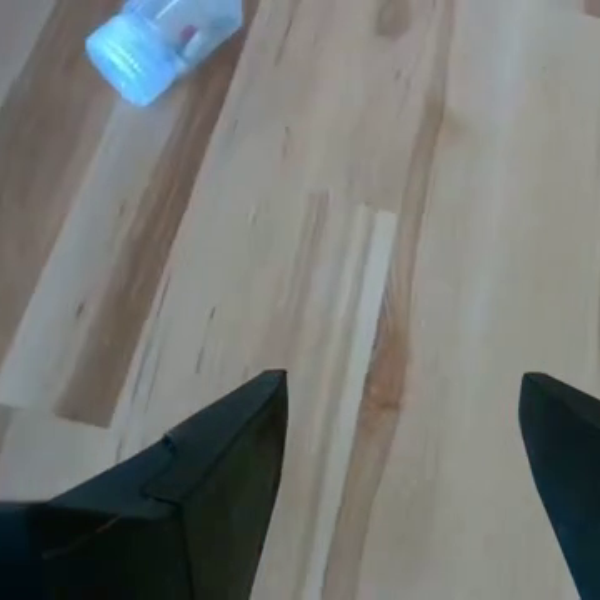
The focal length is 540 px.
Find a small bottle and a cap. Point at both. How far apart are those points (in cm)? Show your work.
Small bottle: at (164, 34), depth: about 21.7 cm
Cap: at (134, 57), depth: about 21.5 cm
Offset across the image: about 1.5 cm
Depth offset = 21.7 - 21.5 = 0.2 cm
Distance = sqrt(offset across the image^2 + depth offset^2) = sqrt(1.5^2 + 0.2^2) = 1.5 cm
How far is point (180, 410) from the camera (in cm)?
20.4
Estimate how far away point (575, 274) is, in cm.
24.2
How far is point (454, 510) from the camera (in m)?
0.205
